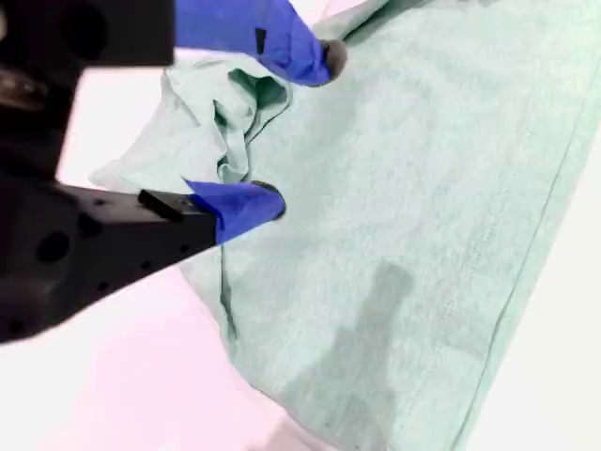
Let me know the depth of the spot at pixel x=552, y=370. Looks like 108mm.
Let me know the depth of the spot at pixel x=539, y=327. Looks like 111mm.
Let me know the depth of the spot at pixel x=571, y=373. Looks like 105mm.
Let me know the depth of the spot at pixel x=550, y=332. Looks like 111mm.
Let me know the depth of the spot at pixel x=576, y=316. Looks like 109mm.
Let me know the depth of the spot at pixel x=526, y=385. Looks like 109mm.
